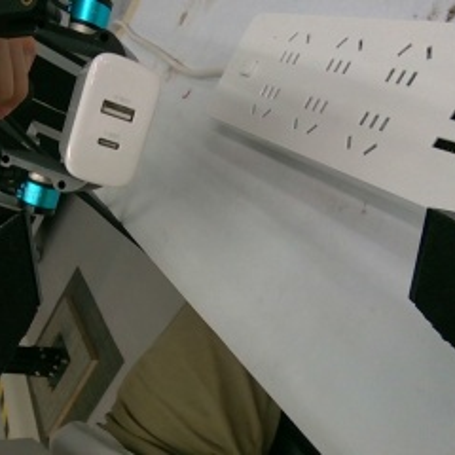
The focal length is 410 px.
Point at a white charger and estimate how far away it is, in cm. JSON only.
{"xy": [114, 93], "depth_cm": 15.1}
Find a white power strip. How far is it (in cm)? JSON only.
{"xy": [433, 109], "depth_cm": 19.1}
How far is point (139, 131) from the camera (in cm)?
15.8
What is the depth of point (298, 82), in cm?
26.0
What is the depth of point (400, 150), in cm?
19.8
